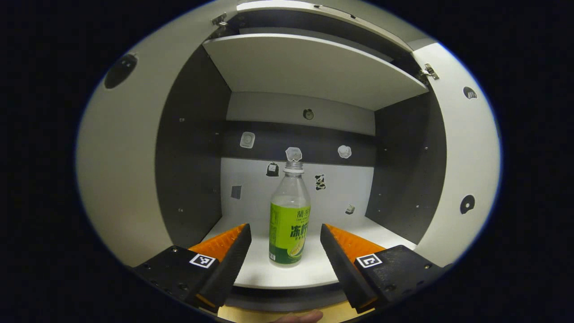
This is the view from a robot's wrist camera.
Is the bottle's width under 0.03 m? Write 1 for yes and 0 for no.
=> 0
